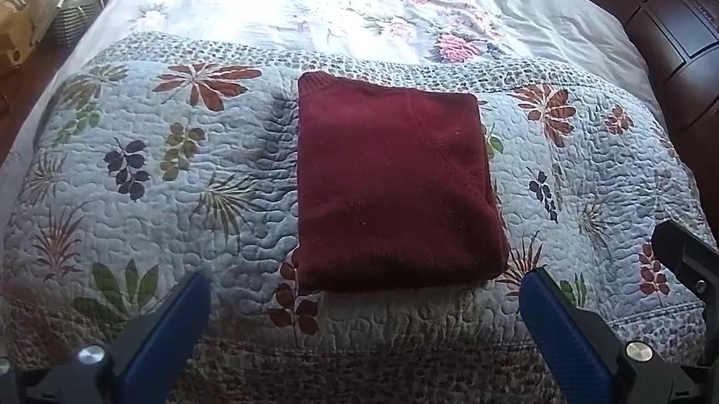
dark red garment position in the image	(397, 187)
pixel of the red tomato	not in this picture
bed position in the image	(553, 12)
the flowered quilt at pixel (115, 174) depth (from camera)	44.6 cm
